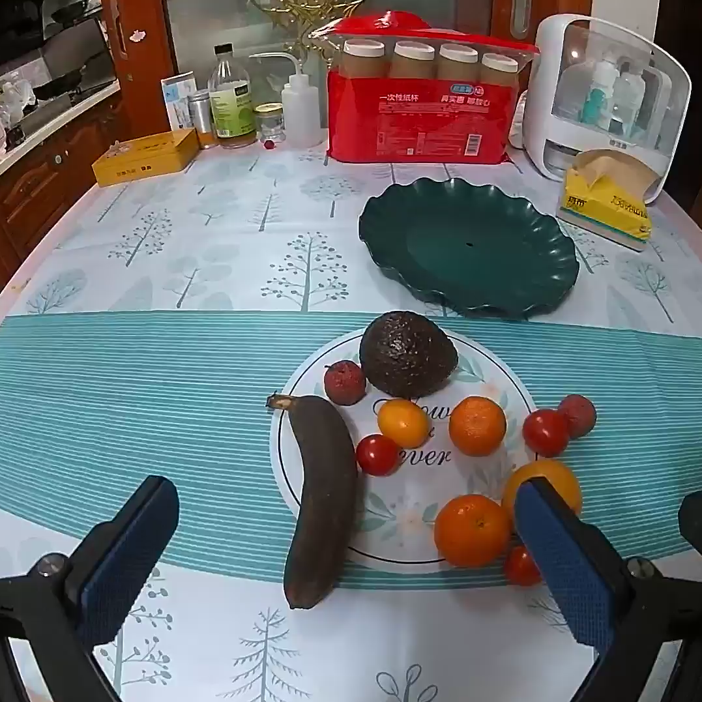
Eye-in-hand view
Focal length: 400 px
Relative to the yellow tissue pack, does the blackened banana belong to the foreground or the background of the shot?
Answer: the foreground
With x increasing toward the image's left edge, which of the dark avocado or the yellow tissue pack has the larger x?
Answer: the dark avocado
Reading the photo left to right like a line of English text, do you come to the yellow tissue pack before or after the photo's centre?
Answer: after
